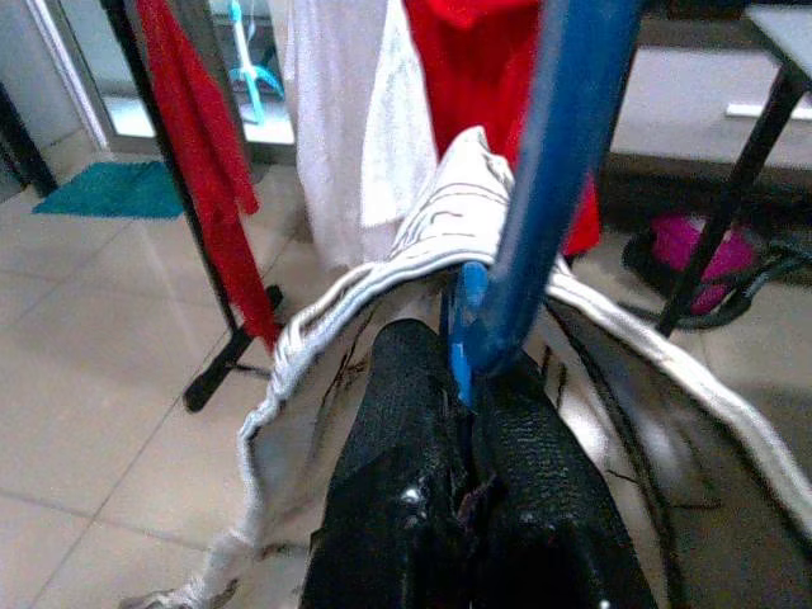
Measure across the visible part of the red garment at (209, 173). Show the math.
True size ≈ 8.1 cm
Edges: (187, 181), (245, 162)
Size in pixels = √((245 - 187)² + (181 - 162)²) = 61 px
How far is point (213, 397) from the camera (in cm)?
99.4
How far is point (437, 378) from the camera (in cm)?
7.0
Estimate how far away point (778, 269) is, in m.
1.14
